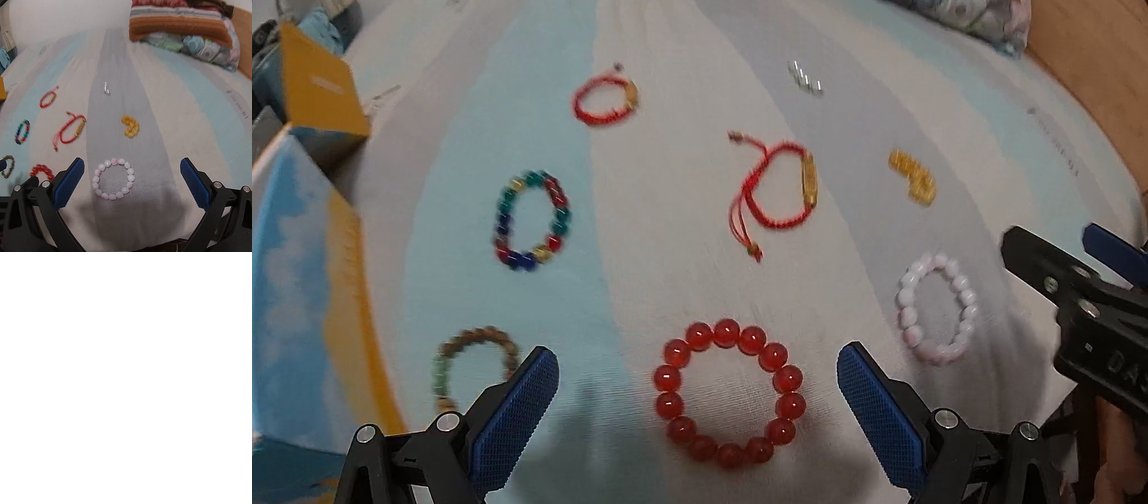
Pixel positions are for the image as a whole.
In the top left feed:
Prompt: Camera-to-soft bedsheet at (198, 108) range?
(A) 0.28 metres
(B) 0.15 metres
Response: (A)

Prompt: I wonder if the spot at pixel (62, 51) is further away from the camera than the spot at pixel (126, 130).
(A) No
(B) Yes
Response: (B)

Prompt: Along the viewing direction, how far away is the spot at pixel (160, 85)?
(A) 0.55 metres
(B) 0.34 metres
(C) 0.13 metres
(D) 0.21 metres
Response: (B)

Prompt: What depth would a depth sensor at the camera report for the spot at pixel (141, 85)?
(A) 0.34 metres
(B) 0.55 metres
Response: (A)

